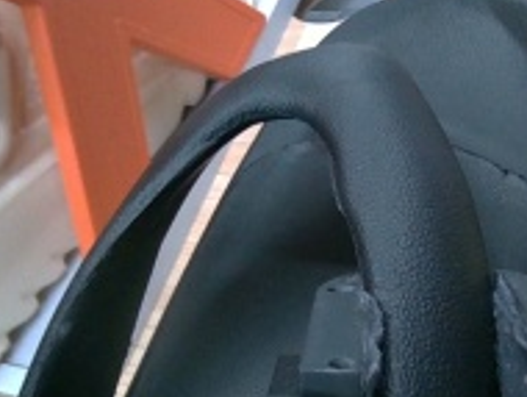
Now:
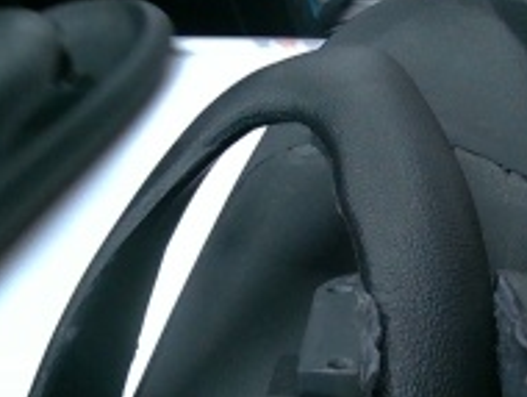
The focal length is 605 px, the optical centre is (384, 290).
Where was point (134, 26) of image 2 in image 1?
out of view
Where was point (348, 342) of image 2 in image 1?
on the gripper
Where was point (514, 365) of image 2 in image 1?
on the gripper
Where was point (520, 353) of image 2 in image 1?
on the gripper
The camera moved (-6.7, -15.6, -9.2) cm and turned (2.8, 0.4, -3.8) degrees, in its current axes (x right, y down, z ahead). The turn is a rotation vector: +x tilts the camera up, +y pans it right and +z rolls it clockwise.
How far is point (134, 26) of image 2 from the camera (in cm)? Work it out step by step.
In image 1: out of view, so can't triangulate
Depth by eye ~ 29.6 cm
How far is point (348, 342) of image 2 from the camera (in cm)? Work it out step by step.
In image 1: it moves with the camera, so can't triangulate
Depth by eye ~ 7.8 cm
